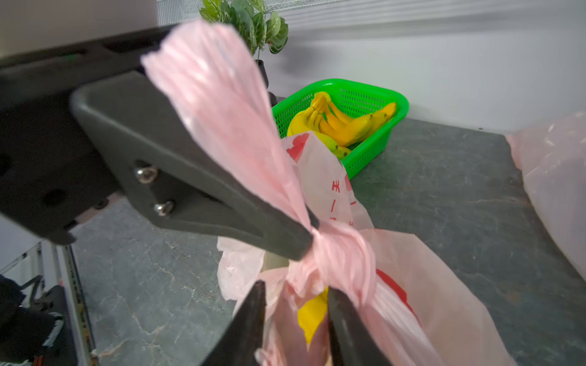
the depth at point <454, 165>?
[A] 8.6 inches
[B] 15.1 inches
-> B
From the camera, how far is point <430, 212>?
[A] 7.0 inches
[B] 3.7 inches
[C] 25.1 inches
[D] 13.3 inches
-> D
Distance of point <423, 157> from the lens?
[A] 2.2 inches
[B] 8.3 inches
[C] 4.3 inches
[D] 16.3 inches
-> D
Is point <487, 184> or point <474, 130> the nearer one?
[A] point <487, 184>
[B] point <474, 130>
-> A
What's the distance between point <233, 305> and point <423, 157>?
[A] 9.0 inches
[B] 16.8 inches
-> B
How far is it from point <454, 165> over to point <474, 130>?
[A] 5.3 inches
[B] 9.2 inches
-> A
